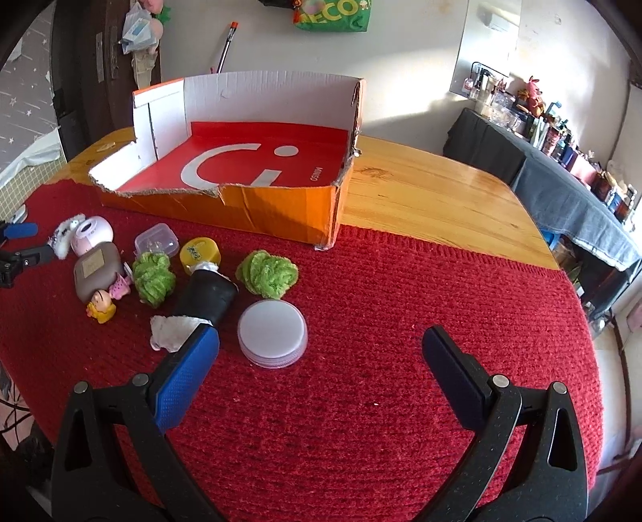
Input: Compare the depth of the point at x=424, y=200 and the white lid at x=273, y=333; which is closer to the camera?
[1] the white lid at x=273, y=333 [2] the point at x=424, y=200
Output: 1
Input: Compare the depth of the point at x=329, y=278 and the point at x=322, y=151; which is closer to the camera?
[1] the point at x=322, y=151 [2] the point at x=329, y=278
Output: 2
Input: Compare the depth of the point at x=311, y=166 and the point at x=412, y=380; which is closer to the camera?
[1] the point at x=311, y=166 [2] the point at x=412, y=380
Output: 2
Input: Compare the depth of the point at x=307, y=303 and the point at x=204, y=432; which is closer to the camera?
[1] the point at x=307, y=303 [2] the point at x=204, y=432
Output: 2
Input: Please estimate how far the white lid at x=273, y=333 lies from the point at x=322, y=151.
[1] 13.7 cm [2] 109.1 cm [3] 27.4 cm [4] 54.7 cm
Output: 3
